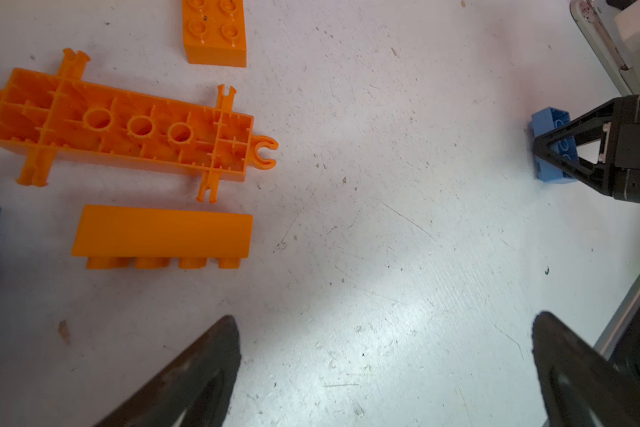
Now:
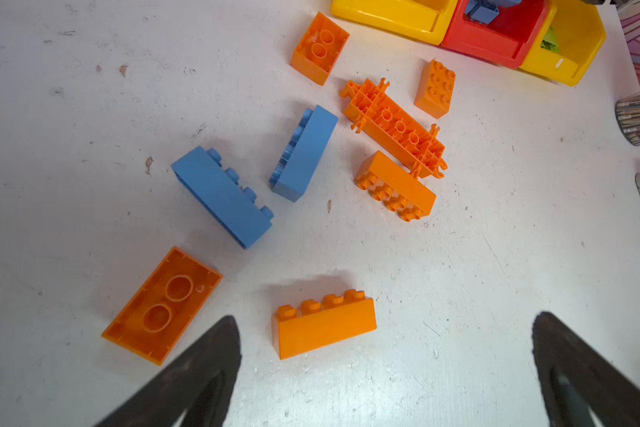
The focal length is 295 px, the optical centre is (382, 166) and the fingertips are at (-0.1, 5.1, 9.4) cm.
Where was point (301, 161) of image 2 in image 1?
out of view
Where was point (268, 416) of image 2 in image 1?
out of view
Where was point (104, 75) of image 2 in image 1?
out of view
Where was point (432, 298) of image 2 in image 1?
[328, 343]
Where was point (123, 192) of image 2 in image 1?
out of view
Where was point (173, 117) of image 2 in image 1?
out of view
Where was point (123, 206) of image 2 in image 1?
out of view
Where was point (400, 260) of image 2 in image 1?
[254, 326]
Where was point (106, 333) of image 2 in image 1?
out of view
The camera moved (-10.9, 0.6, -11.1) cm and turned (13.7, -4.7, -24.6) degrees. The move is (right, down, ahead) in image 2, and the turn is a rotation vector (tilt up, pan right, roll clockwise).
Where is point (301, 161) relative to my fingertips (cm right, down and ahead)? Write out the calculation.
Same point in image 1: out of view, so can't triangulate
Depth by eye ≈ 20.8 cm
Right of the camera = (x - centre x) · depth / focal length = (301 - 382) · 20.8 / 295 = -5.7 cm
Down from the camera = (y - centre y) · depth / focal length = (161 - 166) · 20.8 / 295 = -0.4 cm
From the fingertips = (right, down, depth) - fingertips = (-5.7, -0.4, 20.8) - (-0.1, 5.1, 9.4) = (-5.6, -5.5, 11.4) cm
Between the fingers? no
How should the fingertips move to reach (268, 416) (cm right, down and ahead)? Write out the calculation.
Same point in image 1: out of view, so can't triangulate
Depth by eye ≈ 18.8 cm
Right of the camera ≈ -7.3 cm
Down from the camera ≈ 14.9 cm
From the fingertips = (right, down, depth) - fingertips = (-7.3, 14.9, 18.8) - (-0.1, 5.1, 9.4) = (-7.2, 9.8, 9.4) cm
Between the fingers? no
